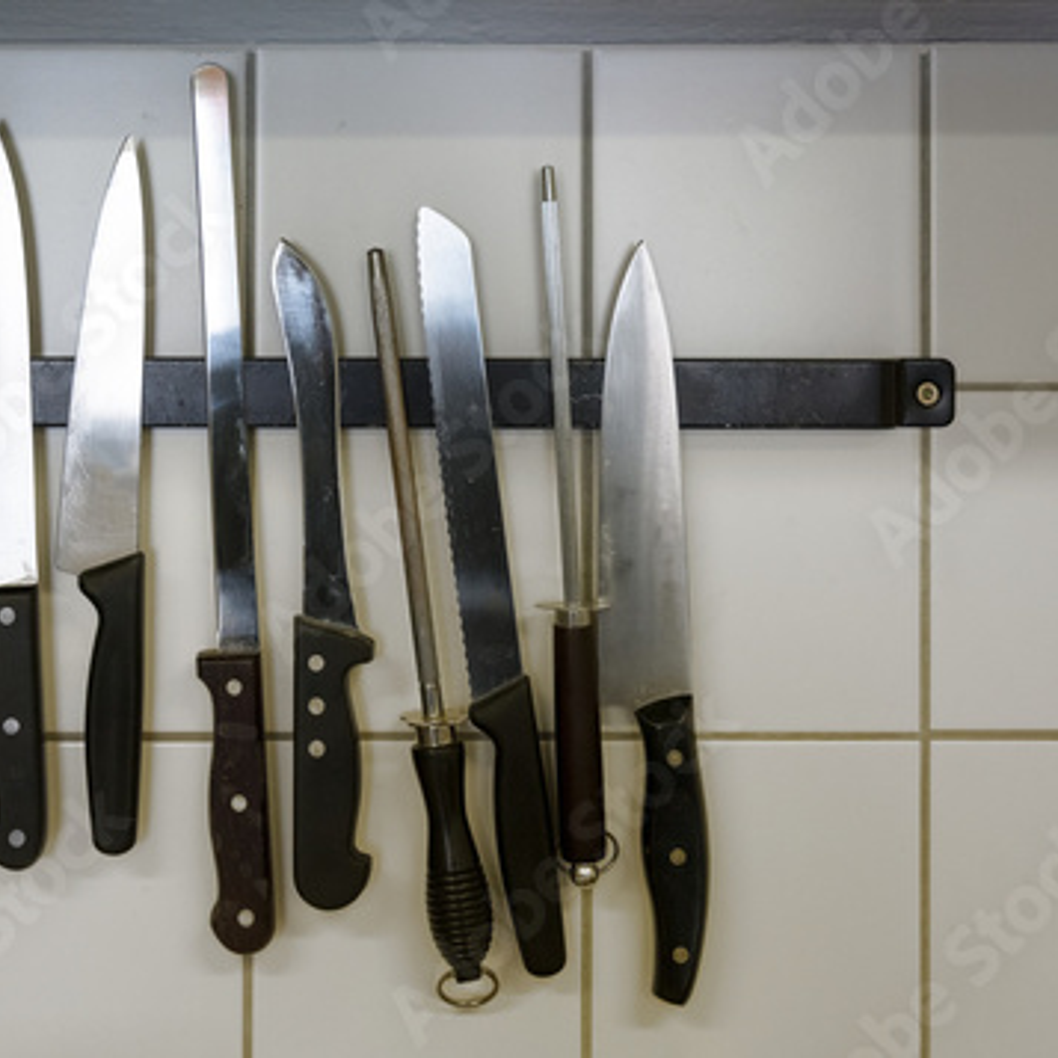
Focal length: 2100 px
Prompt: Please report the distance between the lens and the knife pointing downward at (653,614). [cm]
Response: Approximately 93 centimeters.

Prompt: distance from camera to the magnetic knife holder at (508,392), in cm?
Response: Approximately 94 centimeters.

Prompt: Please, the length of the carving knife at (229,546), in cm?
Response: Approximately 39 centimeters.

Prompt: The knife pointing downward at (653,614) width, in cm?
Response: Approximately 4 centimeters.

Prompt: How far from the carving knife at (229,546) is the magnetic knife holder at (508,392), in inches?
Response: Approximately 6 inches.

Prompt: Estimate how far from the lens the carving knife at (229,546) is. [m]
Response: Approximately 0.93 meters.

